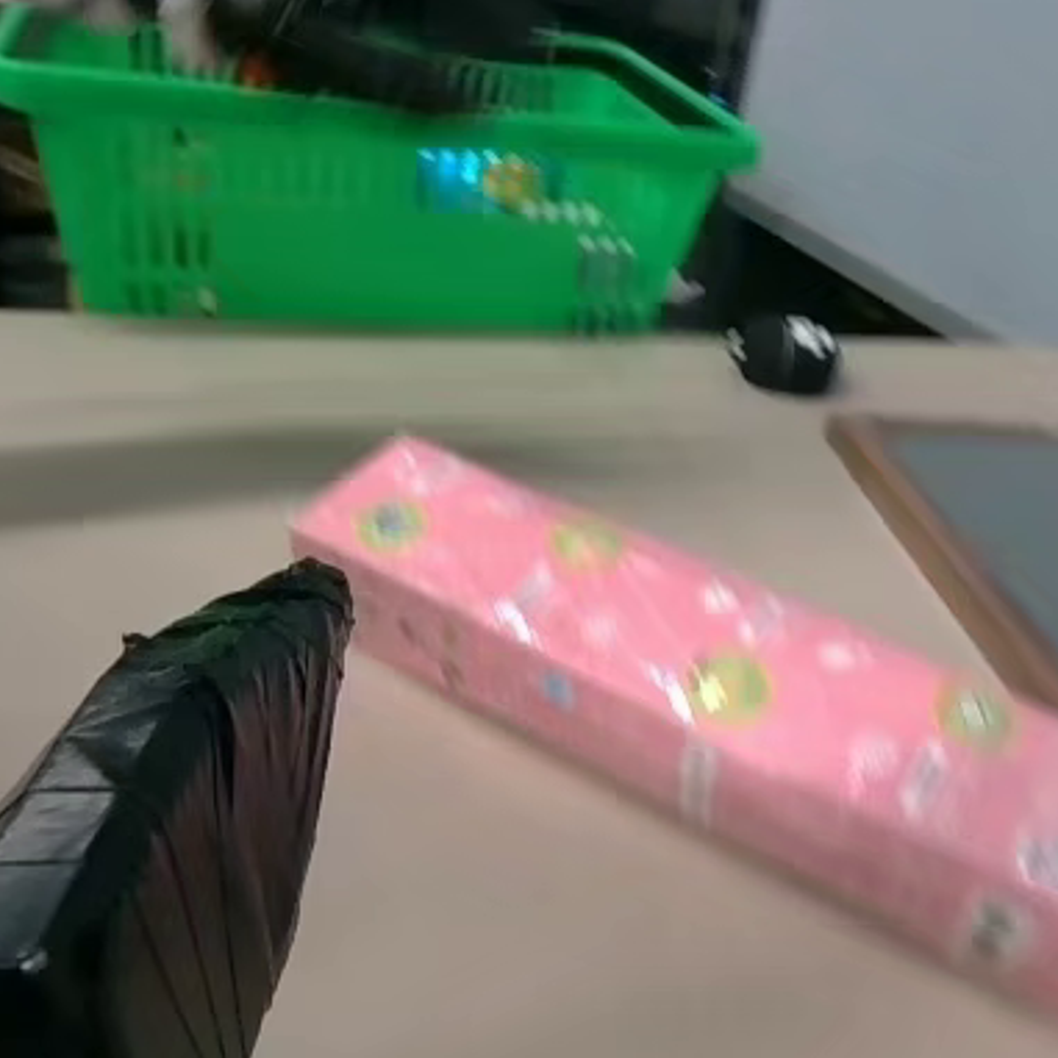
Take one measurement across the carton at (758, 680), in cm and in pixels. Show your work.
Actual size ≈ 7.0 cm
Edge pixels: (683, 820), (799, 605)
Size in pixels = sqrt((799 - 683)^2 + (820 - 605)^2) = 244 px
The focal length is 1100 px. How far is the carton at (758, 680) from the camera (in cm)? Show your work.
Distance from the camera = focal length * actual size / size in pixels = 1100 * 7.0 / 244 = 31.6 cm
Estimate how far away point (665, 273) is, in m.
0.657
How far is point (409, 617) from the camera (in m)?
0.343
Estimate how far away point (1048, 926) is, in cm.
25.8
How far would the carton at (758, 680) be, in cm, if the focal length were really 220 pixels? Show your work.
Distance from the camera = focal length * actual size / size in pixels = 220 * 7.0 / 244 = 6.3 cm
